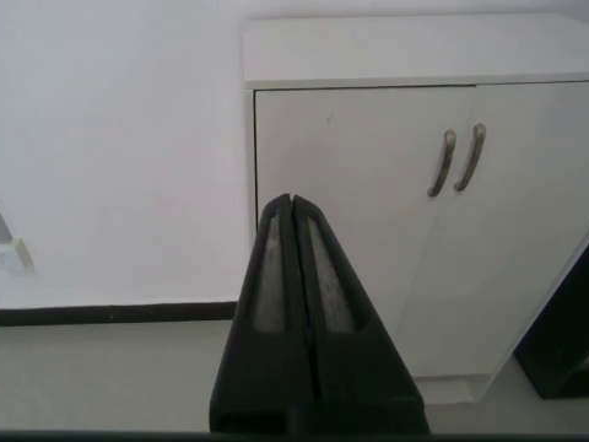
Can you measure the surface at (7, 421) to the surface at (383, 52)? 0.974 m.
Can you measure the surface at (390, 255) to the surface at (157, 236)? 0.493 m.
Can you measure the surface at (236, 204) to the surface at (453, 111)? 0.466 m.
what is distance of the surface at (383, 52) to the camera 0.462 m.
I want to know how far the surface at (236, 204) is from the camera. 0.794 m.
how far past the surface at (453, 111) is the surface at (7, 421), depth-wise 0.349 m.
